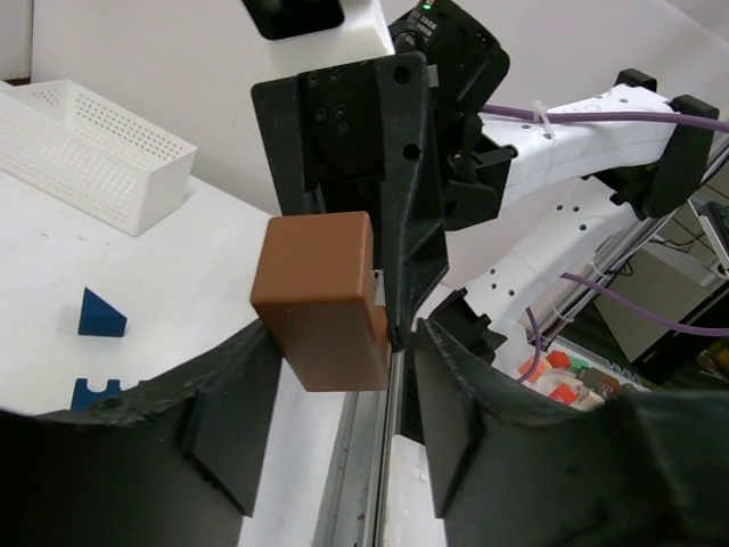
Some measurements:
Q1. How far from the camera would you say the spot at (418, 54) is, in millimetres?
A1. Approximately 184 millimetres.

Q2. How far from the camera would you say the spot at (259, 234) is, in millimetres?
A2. Approximately 724 millimetres.

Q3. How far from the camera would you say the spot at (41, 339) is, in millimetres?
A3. Approximately 416 millimetres.

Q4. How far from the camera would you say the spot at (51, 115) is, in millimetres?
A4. Approximately 625 millimetres.

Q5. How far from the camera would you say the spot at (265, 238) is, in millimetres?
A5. Approximately 125 millimetres.

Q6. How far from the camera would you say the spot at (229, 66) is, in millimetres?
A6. Approximately 718 millimetres.

